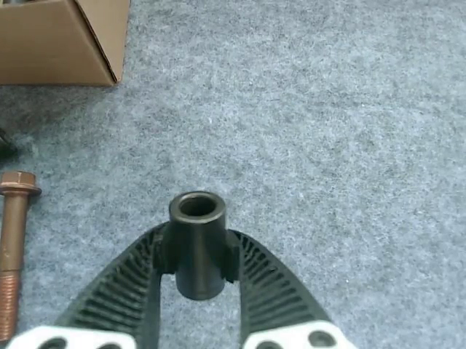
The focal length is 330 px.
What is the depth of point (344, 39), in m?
0.200
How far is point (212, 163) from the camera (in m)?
0.172
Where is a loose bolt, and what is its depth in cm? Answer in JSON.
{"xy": [13, 247], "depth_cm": 14.7}
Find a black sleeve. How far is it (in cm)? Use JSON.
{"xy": [197, 240], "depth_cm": 10.4}
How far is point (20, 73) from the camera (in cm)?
17.3
